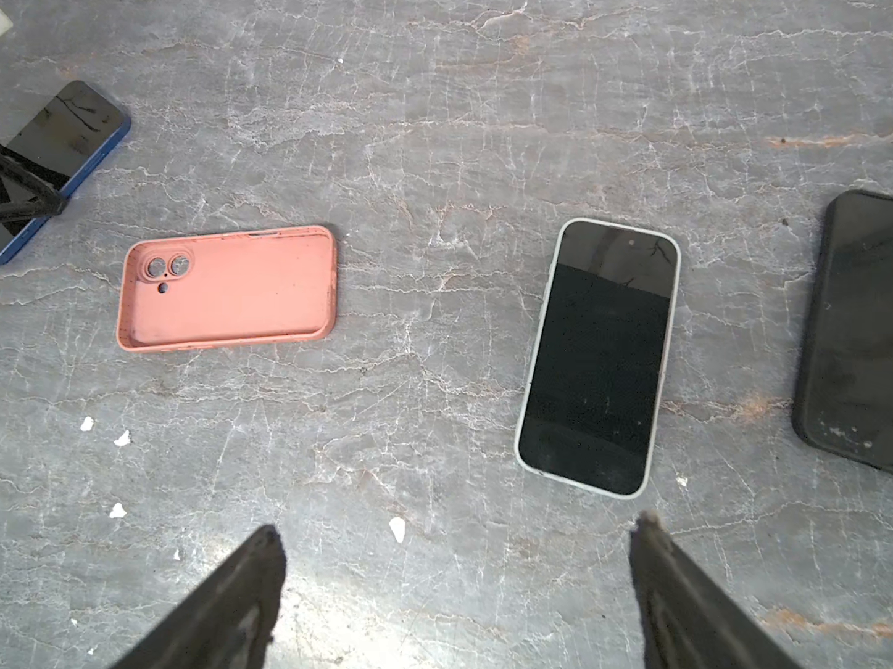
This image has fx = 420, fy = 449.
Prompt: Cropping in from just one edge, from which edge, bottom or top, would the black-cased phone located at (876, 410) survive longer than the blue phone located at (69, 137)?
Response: top

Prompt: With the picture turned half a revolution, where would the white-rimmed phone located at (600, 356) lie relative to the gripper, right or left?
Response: left

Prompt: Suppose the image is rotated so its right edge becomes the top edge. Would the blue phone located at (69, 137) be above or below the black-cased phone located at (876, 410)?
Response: below

